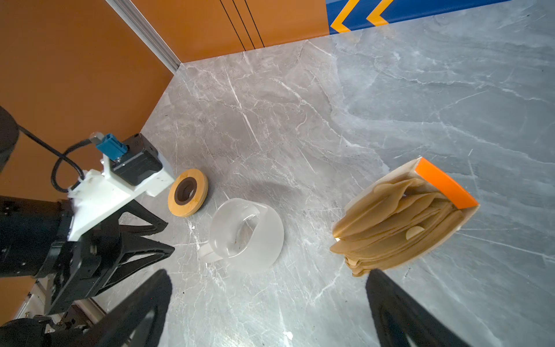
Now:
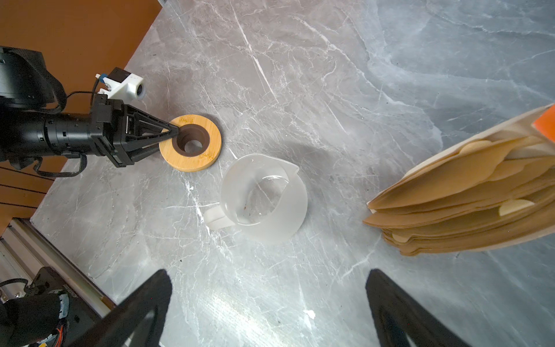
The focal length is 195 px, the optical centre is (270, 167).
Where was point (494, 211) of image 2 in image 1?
[402, 236]
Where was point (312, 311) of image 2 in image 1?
[290, 333]
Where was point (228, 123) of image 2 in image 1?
[223, 169]
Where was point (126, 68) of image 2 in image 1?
[143, 128]
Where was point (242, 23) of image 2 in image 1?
[234, 86]
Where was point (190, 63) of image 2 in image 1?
[194, 121]
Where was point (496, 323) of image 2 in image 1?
hidden
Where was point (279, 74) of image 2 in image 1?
[262, 127]
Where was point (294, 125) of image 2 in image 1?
[274, 169]
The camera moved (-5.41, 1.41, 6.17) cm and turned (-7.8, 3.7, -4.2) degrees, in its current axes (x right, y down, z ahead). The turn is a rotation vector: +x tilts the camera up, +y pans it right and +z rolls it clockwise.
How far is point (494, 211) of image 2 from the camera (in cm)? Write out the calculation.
In image 1: (402, 236)
Lens distortion: small
Without the rotation = (402, 236) rotated by (7.8, -3.7, 4.2) degrees = (376, 214)
Shift in x = 376 − 494 = -118 px
Pixels from centre = 376 − 270 = 106 px
Depth = (focal length × move right − pixels from centre × move ahead) / shift = (195 × (-5.41) − 106 × 6.17) / (-118) = (-1054.95 − 654.02) / (-118) = -1708.97 / (-118) = 14.5 cm
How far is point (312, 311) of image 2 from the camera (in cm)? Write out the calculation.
In image 1: (290, 333)
Lens distortion: small, but non-square pixels can throw off triangulation
Depth ≈ 22.8 cm
